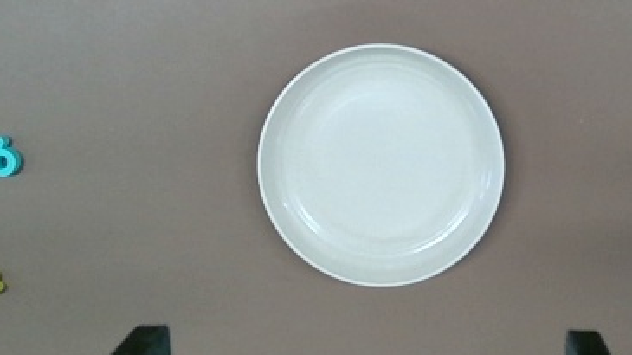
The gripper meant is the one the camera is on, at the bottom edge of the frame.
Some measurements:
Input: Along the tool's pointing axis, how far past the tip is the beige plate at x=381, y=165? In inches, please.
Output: Estimated 15.4 inches.
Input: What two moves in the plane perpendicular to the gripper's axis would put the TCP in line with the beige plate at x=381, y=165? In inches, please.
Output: Move the gripper 0.6 inches left and 1.5 inches down.
